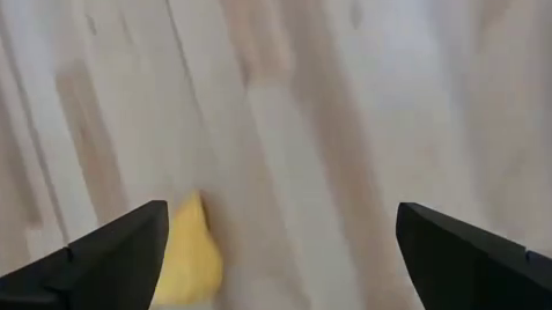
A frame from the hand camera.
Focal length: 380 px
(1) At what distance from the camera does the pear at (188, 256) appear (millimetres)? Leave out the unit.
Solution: 300
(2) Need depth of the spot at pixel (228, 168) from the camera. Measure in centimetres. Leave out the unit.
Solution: 33.4
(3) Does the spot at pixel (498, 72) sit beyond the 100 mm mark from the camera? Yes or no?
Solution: Yes.
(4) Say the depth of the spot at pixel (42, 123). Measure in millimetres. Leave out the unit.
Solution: 355
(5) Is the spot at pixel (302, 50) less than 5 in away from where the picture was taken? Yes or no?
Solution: No.
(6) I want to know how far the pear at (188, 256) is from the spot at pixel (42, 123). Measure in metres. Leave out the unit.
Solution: 0.204
